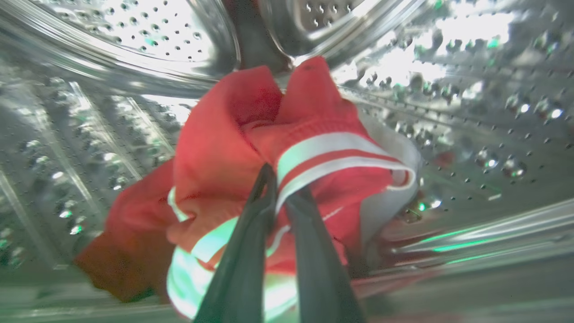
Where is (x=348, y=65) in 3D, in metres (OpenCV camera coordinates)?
(0.084, -0.122, 0.295)

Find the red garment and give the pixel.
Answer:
[215,148]

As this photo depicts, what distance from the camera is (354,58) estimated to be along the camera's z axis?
29.0 cm

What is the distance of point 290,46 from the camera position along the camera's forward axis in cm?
29.6

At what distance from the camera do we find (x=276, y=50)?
299mm

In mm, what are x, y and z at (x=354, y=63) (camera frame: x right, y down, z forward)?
(91, -123, 290)

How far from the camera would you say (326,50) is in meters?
0.299

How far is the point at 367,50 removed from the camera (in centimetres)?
27.9

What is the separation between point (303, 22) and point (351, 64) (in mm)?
81

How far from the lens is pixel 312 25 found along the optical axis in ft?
0.900

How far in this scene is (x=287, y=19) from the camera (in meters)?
0.267

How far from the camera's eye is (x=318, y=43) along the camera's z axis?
0.293 m
